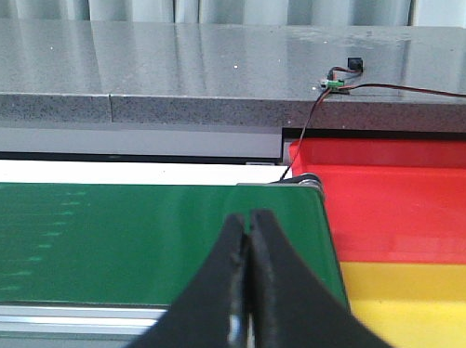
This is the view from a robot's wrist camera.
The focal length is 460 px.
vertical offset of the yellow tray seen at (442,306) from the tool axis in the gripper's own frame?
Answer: 197 mm down
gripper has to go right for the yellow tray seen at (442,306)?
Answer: yes
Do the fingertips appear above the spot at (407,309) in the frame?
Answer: yes
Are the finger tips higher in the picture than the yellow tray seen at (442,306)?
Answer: yes
